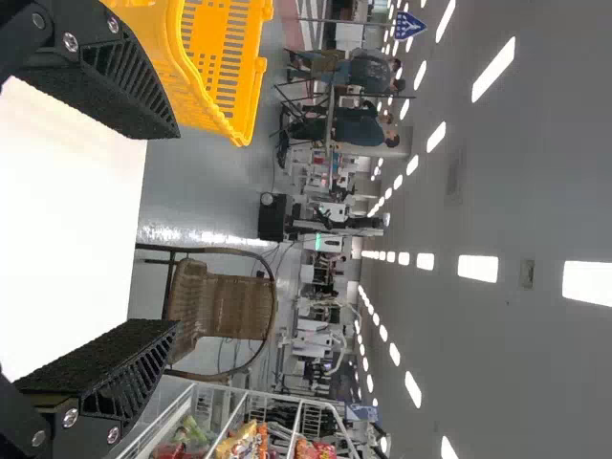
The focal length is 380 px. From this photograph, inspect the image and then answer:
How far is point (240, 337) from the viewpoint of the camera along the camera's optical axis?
74.09 inches

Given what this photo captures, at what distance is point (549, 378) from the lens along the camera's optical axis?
9.494ft

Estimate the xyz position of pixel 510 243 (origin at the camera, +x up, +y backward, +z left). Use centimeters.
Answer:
(-16.1, -375.0, -199.9)

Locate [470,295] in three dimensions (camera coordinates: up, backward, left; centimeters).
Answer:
(-82.2, -454.7, -194.5)

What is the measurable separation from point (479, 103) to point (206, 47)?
5.065 m

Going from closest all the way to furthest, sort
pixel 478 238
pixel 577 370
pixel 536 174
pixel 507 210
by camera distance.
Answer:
1. pixel 577 370
2. pixel 536 174
3. pixel 507 210
4. pixel 478 238

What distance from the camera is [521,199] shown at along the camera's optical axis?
360.3 cm

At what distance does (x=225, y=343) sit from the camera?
12.706 feet

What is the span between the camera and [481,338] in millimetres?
4138

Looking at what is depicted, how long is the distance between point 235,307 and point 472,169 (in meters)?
4.031

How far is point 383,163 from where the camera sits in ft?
28.881

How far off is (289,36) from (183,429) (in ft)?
17.148

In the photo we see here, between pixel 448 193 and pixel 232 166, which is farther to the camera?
pixel 448 193

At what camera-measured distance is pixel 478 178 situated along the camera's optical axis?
4.669 meters

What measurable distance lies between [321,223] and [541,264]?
7.939 ft

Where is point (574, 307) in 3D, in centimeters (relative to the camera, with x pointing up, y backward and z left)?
(-58.0, -269.4, -190.5)

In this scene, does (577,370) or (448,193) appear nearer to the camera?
(577,370)

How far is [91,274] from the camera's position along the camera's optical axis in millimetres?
526

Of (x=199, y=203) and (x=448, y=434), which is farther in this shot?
(x=448, y=434)

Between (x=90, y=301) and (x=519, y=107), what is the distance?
4296 millimetres

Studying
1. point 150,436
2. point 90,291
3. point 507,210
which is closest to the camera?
point 90,291

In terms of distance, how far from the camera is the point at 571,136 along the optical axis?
9.608 ft

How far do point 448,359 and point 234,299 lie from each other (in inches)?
163.58
